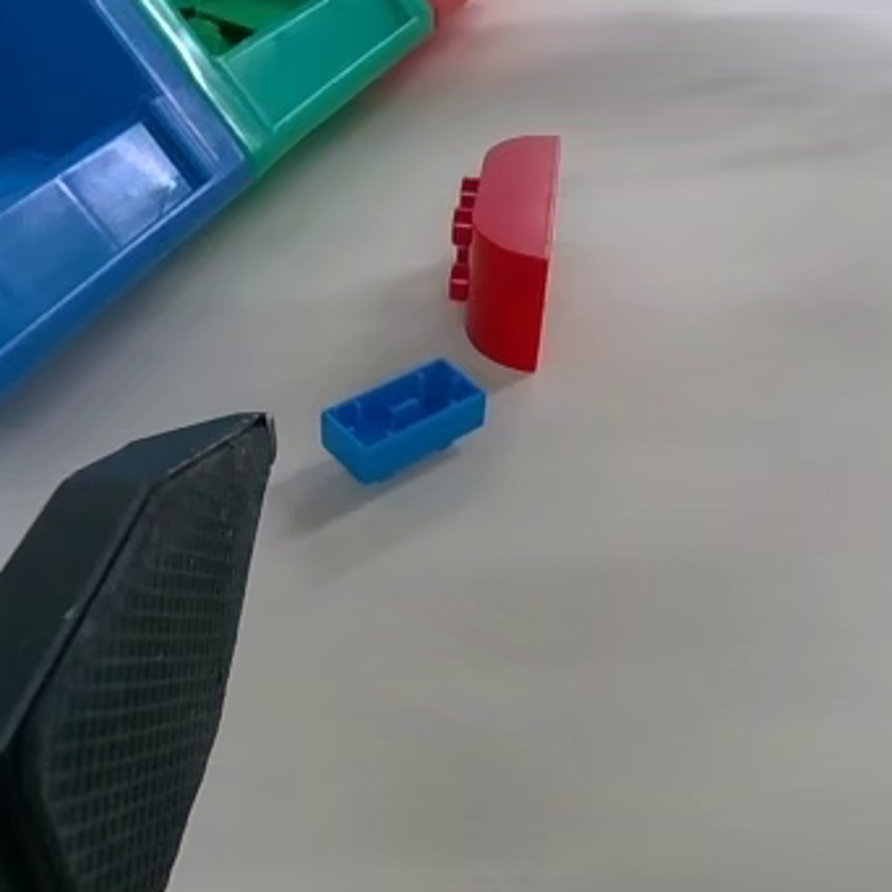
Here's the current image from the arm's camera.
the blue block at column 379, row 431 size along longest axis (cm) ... 3.2
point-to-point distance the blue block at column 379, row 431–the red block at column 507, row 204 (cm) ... 6.4
